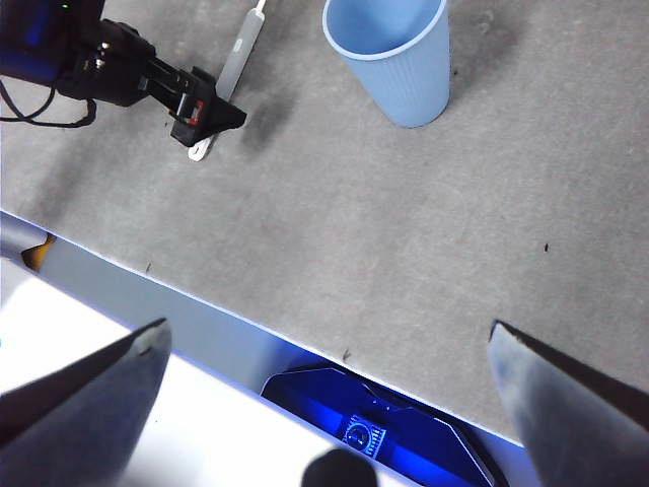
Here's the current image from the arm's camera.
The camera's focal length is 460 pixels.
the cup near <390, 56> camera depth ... 11.1 inches
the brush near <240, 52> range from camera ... 18.6 inches
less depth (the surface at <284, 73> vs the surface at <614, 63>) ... the surface at <614, 63>
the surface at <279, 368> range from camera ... 44.2 inches
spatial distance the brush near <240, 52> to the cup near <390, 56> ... 9.7 inches
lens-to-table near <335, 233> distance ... 14.9 inches
